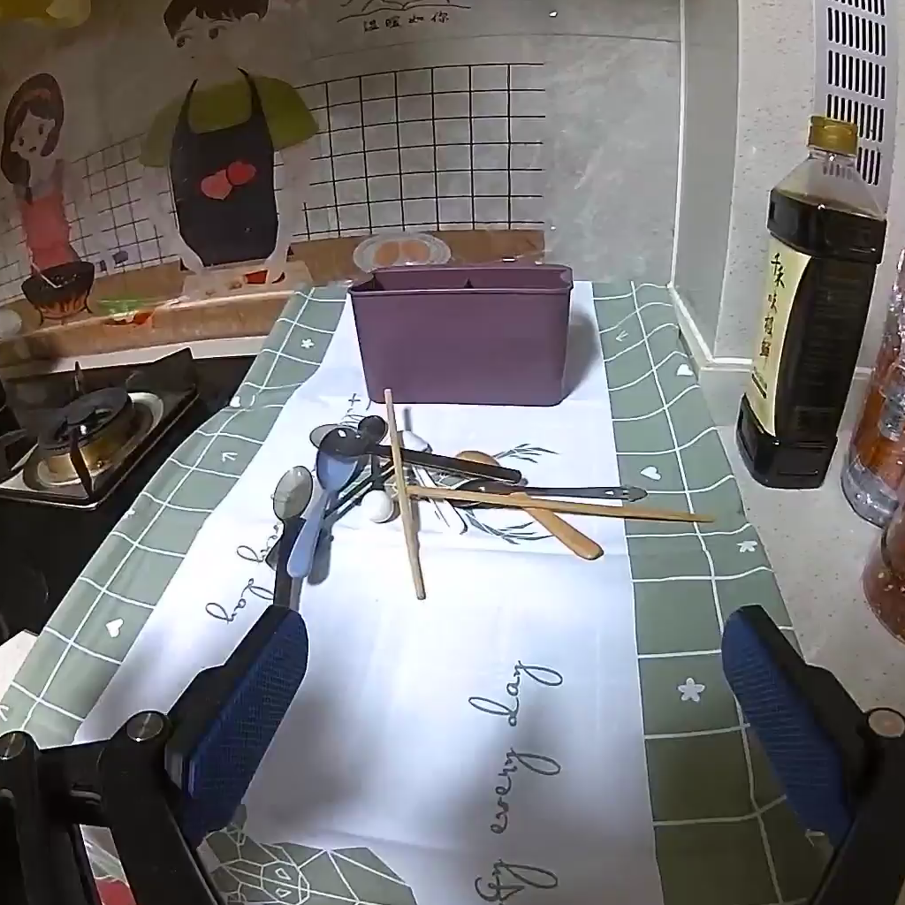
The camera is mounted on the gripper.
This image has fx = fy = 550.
wooden spoon (x, y)	543,520
lens-to-soy sauce bottle seen at 813,317 distance (millimeters)	298
depth to the purple utensil holder seen at 461,334 (millimeters)	440
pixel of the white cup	no white cup in this image
pixel of the blue-handled spoon	311,528
